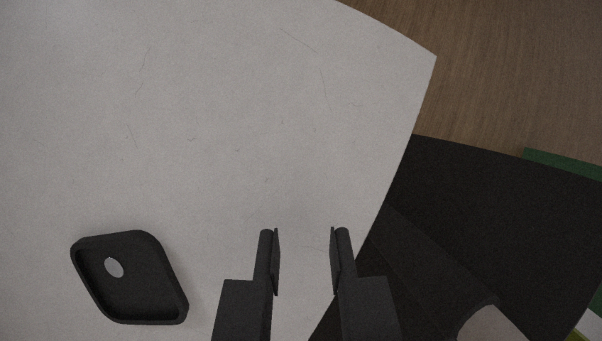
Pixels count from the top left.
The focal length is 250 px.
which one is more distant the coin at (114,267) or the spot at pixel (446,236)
Looks like the spot at pixel (446,236).
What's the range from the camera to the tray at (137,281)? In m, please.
Roughly 0.180 meters.
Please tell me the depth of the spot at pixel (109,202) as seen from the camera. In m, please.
That's 0.165 meters.
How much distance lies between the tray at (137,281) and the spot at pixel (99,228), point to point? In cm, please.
They're about 5.9 centimeters apart.
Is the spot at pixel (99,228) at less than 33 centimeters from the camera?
Yes
